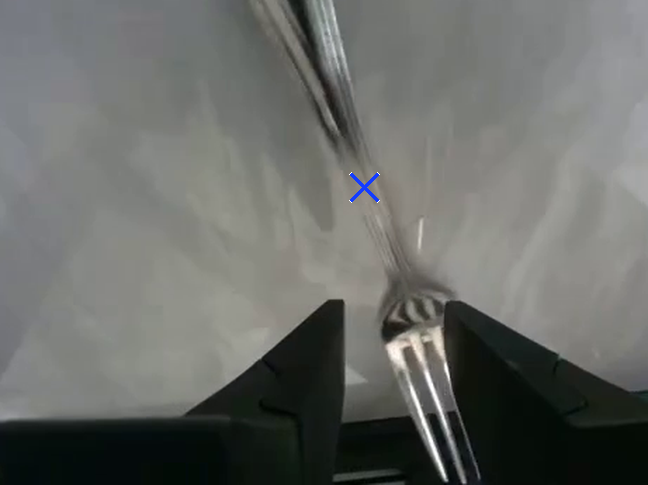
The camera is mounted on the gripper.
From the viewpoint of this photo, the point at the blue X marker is 10.9 cm away.
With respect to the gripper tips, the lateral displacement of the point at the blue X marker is 1.0 cm to the left.
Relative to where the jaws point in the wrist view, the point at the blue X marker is 3.0 cm up.
